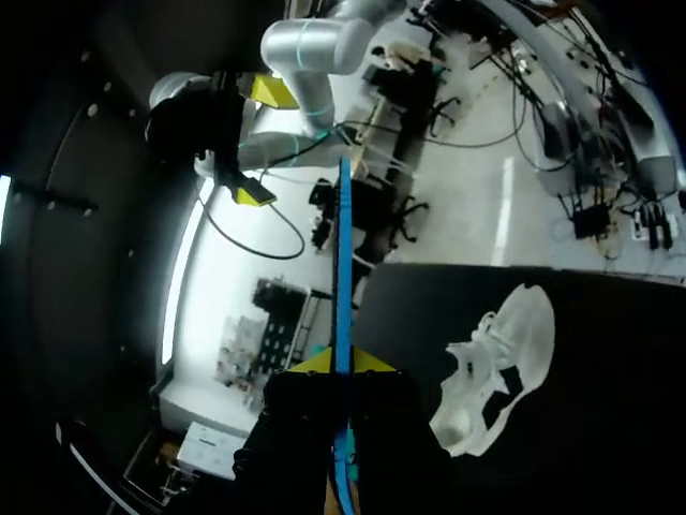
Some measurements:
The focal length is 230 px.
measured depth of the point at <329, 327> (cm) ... 322.2
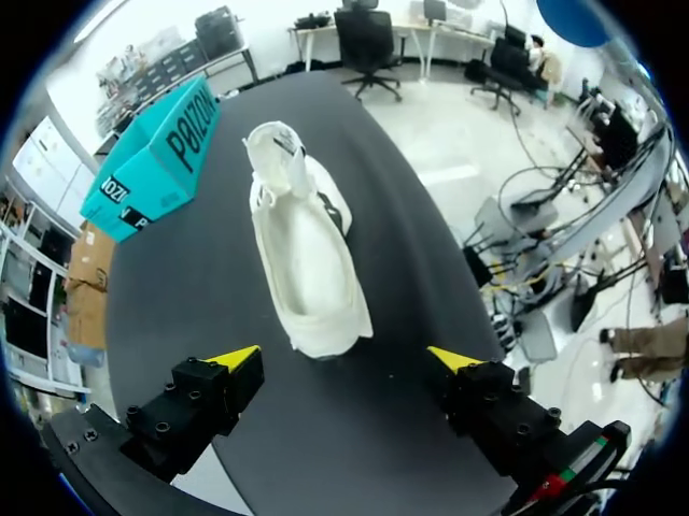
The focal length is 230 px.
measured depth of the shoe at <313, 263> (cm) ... 21.1
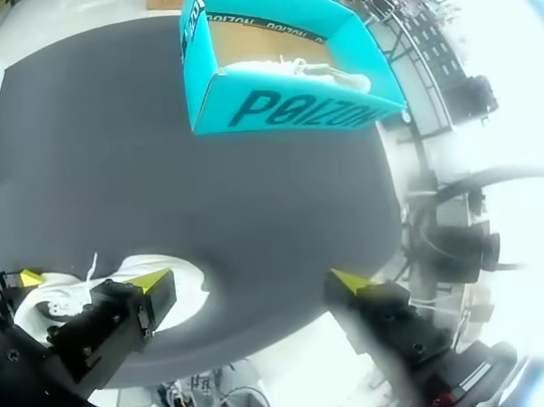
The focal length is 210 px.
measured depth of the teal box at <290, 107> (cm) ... 28.3
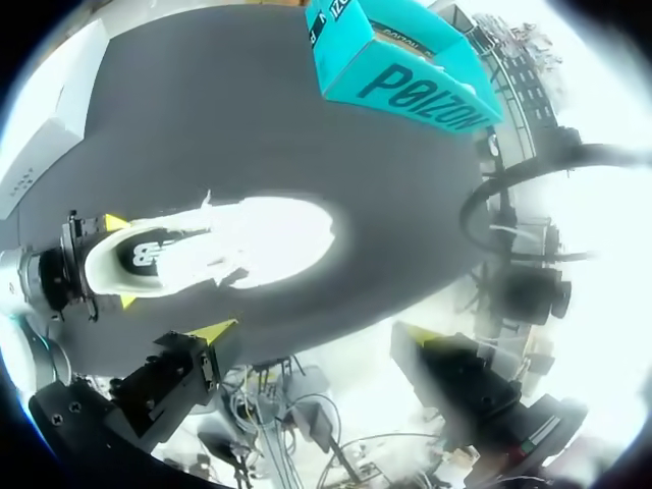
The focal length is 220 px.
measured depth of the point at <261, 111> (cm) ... 26.1
